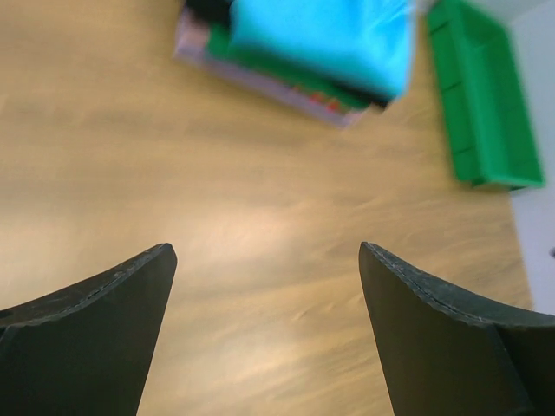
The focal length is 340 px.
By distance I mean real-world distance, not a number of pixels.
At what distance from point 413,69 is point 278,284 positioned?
46.9 cm

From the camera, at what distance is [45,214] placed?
10.48 inches

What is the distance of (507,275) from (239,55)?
2.034 feet

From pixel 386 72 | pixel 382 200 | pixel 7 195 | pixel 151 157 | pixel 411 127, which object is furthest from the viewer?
pixel 411 127

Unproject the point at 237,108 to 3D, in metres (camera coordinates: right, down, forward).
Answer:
(-0.048, -0.117, 0.382)

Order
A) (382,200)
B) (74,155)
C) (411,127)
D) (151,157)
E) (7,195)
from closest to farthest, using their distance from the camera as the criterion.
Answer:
1. (7,195)
2. (74,155)
3. (151,157)
4. (382,200)
5. (411,127)

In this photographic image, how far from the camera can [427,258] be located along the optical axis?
20.18 inches

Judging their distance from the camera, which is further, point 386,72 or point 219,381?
point 386,72

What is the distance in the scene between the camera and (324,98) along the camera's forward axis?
1.377 ft

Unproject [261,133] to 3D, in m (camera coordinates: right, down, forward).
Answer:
(-0.021, -0.092, 0.393)

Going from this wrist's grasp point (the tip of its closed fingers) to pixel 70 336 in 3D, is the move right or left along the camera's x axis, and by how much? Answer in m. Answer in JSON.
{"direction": "left", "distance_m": 0.042}

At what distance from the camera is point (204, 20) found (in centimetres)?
33.0

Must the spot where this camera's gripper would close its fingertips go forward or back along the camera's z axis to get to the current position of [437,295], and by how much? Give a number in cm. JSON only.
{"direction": "back", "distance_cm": 6.3}

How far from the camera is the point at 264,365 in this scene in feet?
1.116

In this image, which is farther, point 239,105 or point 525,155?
point 525,155

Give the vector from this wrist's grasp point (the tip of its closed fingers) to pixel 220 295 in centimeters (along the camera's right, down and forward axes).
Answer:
(-5.2, 6.5, 18.0)

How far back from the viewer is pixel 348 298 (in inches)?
16.32

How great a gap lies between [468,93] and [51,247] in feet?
2.126

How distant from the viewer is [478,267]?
1.918 feet

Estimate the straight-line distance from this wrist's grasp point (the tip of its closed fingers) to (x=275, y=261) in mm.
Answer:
224

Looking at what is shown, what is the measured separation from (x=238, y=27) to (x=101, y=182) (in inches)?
7.26

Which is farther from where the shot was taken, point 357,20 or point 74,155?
point 357,20

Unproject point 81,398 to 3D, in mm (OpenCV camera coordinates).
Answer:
(-48, 45, 82)

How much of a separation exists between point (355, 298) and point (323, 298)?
0.172 feet

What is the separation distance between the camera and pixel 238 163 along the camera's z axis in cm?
36.9

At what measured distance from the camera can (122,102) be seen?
1.034ft

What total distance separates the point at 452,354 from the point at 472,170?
1.960 ft
